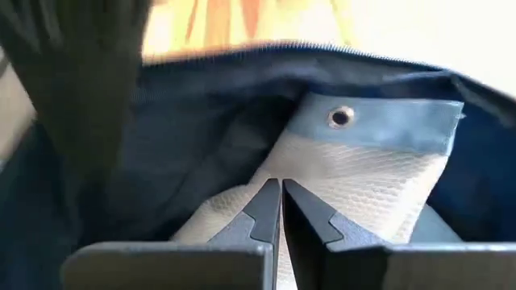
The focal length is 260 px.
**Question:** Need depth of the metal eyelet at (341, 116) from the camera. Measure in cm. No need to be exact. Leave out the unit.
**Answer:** 13

